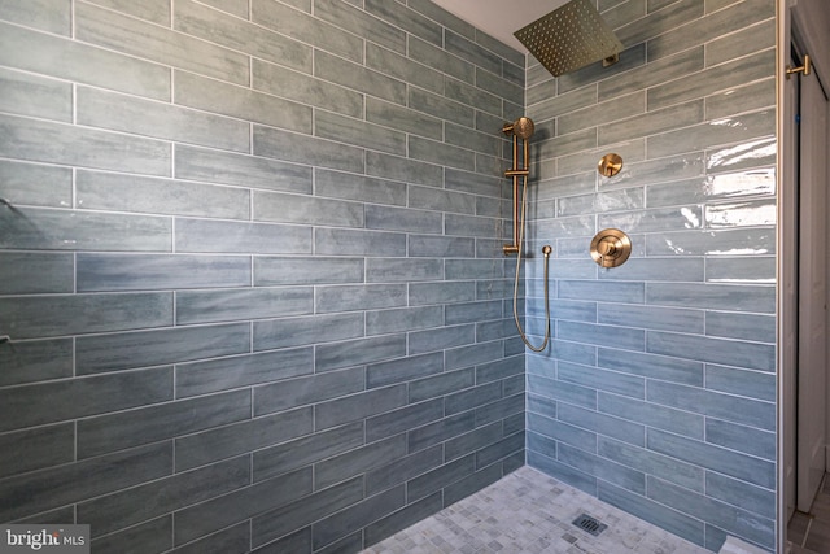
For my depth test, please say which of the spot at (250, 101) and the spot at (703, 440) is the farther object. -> The spot at (703, 440).
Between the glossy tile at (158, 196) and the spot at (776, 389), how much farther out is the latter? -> 0.7 ft.
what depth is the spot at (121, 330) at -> 3.7 ft.
